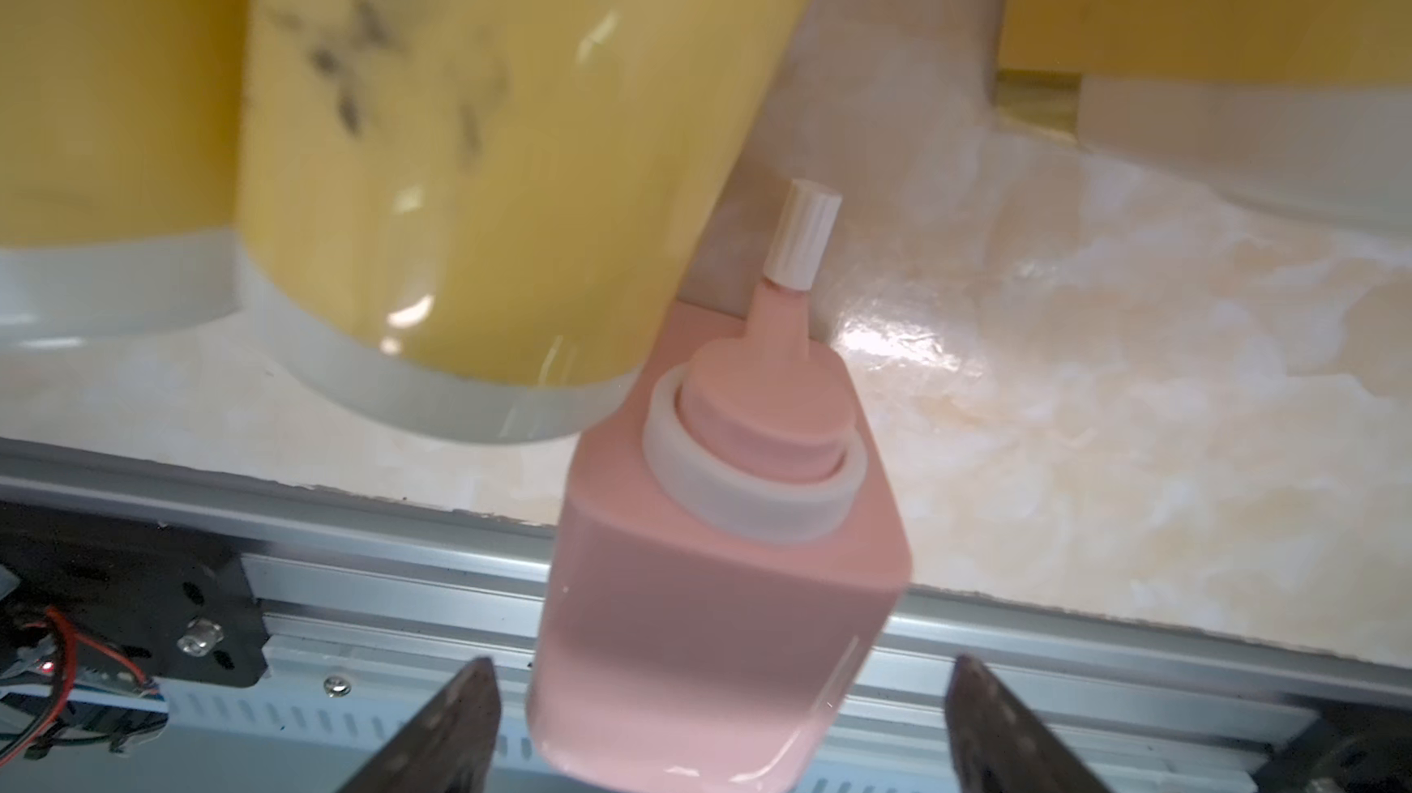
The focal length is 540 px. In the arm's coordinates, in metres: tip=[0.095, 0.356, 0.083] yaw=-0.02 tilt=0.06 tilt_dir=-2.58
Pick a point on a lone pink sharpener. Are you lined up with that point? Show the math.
Lone pink sharpener: pixel (712, 594)
Going straight down, the gripper lands at: (727, 696)
Error right in the picture ≈ -0.002 m
Error up in the picture ≈ 0.029 m
Picture right, in the arm's axes = (cos(yaw), sin(yaw)) = (cos(-0.02), sin(-0.02)) = (1.000, -0.020)
Picture up, in the arm's axes = (-sin(yaw), cos(yaw)) = (0.020, 1.000)
Move = error right · picture right + error up · picture up = -0.002 · (1.000, -0.020) + 0.029 · (0.020, 1.000) = (-0.001, 0.029) m
New position = tip + move = (0.095, 0.356) + (-0.001, 0.029) = (0.094, 0.385) m
Distance to move = √((-0.001)² + 0.029²) = 0.029 m
Lined up (within 0.02 m)? 0.029 ≥ 0.02, so no
